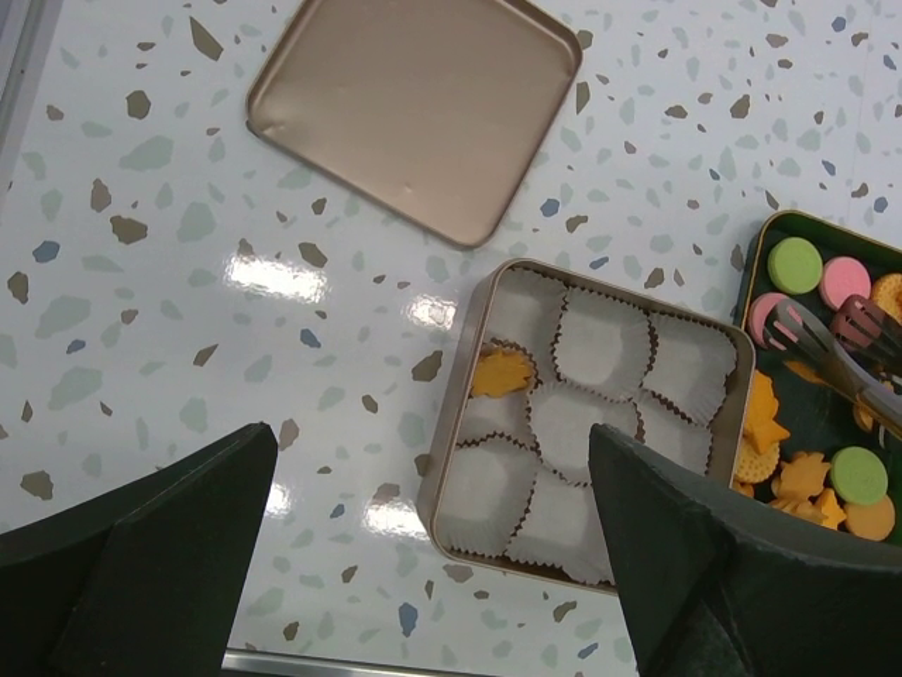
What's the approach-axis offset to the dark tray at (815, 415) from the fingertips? 15.8 cm.
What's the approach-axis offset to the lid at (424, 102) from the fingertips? 30.1 cm.
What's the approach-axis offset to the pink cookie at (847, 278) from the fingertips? 24.2 cm.
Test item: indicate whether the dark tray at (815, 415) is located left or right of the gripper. Right.
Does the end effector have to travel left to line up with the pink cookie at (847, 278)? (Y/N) N.
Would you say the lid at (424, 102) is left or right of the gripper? Left.
